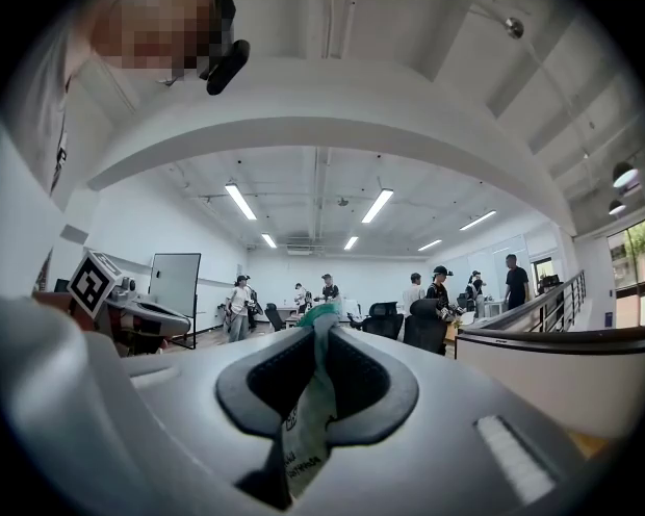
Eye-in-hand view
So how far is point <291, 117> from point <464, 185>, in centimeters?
My estimate is 452.7 cm.
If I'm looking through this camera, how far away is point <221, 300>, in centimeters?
448.2 cm or so.
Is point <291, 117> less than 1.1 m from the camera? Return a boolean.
true
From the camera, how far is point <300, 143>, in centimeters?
The depth is 87.3 cm.
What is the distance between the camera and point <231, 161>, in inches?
Point <231, 161> sits about 93.8 in away.
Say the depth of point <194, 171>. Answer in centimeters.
Maybe 238.0 cm.
